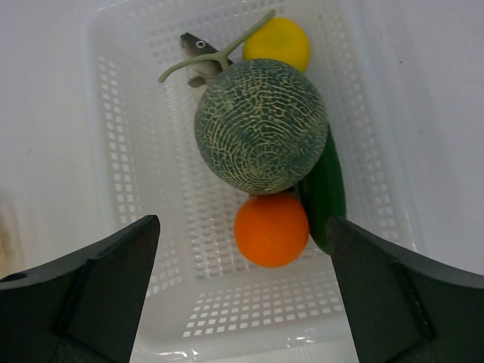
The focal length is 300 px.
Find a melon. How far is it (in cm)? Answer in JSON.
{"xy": [261, 120], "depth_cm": 21.8}
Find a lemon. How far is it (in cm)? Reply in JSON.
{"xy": [280, 41], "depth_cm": 30.3}
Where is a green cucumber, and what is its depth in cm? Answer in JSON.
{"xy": [321, 189], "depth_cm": 28.9}
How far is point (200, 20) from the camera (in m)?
0.323
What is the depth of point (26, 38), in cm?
41.6
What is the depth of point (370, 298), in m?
0.100
